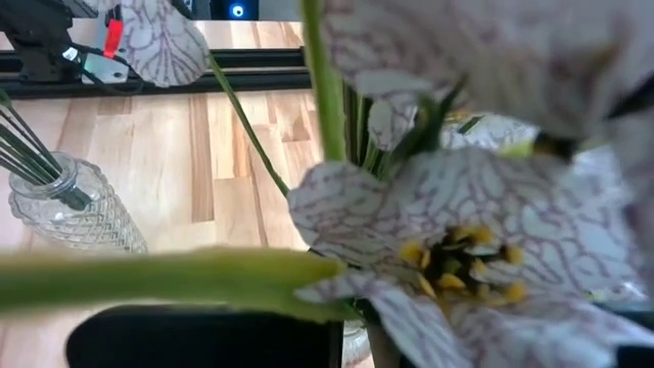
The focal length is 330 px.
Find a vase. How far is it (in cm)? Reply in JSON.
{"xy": [72, 210], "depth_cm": 21.5}
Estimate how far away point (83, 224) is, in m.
0.225
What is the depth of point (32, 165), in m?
0.196
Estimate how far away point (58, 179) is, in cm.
20.8
